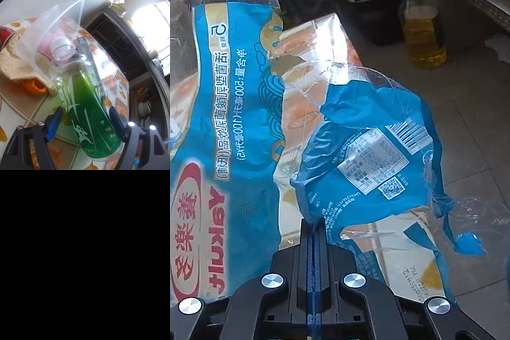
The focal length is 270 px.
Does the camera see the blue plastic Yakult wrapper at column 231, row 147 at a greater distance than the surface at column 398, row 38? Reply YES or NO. NO
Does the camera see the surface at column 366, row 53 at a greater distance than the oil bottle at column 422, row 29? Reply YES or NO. YES
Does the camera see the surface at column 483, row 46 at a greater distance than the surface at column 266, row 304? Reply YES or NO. YES
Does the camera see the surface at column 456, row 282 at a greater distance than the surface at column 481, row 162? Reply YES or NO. NO
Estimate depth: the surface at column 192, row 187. approximately 112 millimeters
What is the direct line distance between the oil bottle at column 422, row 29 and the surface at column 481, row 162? approximately 576 millimeters
